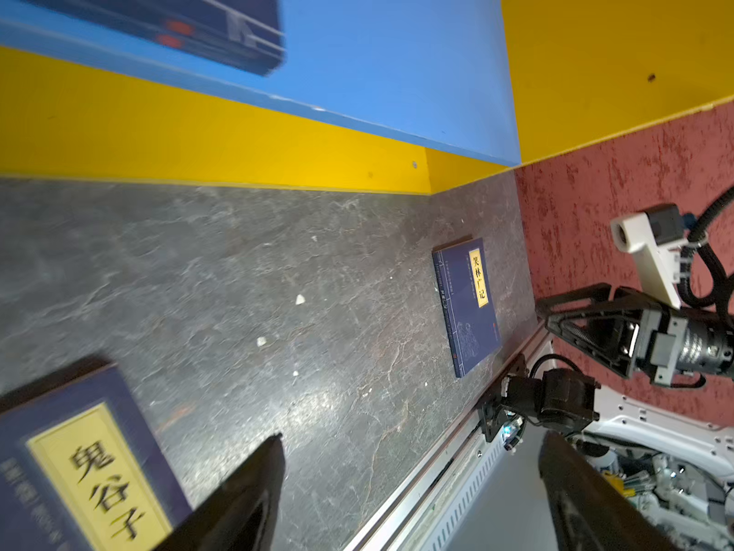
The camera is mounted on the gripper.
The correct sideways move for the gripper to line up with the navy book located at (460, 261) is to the right.
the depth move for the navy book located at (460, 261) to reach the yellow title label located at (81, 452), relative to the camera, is closer
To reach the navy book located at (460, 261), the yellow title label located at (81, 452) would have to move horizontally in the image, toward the right.
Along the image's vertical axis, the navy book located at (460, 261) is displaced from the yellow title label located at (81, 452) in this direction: up.
